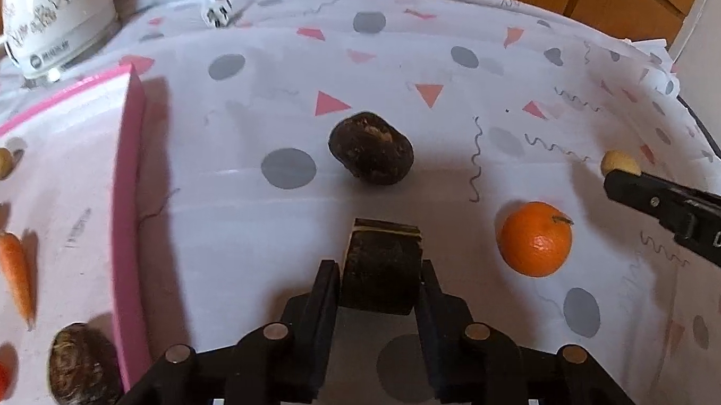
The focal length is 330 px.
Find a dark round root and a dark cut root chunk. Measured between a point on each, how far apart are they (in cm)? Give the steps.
Dark round root: pixel (372, 147), depth ≈ 16.4 cm
Dark cut root chunk: pixel (380, 272), depth ≈ 10.5 cm
Gap in the image plane ≈ 4.7 cm
Depth gap = 16.4 - 10.5 = 5.9 cm
Total distance = √(gap in the image plane² + depth gap²) = √(4.7² + 5.9²) = 7.5 cm
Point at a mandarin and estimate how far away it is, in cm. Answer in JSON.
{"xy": [536, 238], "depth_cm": 14.1}
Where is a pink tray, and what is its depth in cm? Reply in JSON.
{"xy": [128, 184], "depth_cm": 13.6}
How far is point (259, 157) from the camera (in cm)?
17.7
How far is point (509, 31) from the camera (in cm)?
31.1
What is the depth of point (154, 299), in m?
0.12
